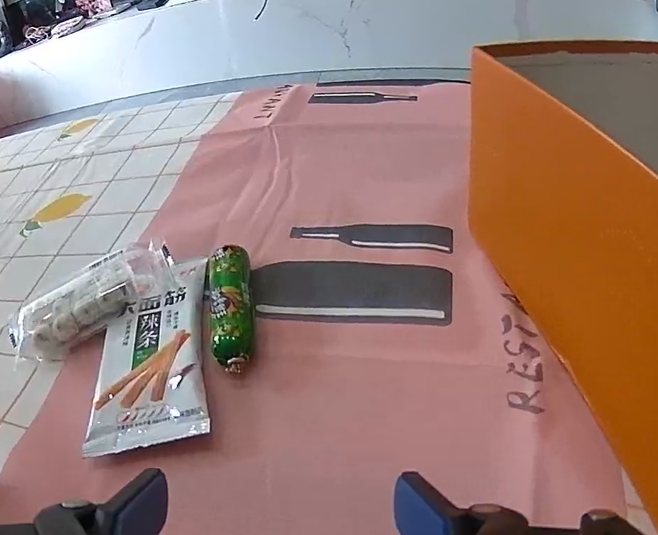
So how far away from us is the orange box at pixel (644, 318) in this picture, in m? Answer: 0.169 m
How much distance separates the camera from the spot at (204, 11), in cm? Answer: 153.3 cm
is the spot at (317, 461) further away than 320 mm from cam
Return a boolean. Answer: false
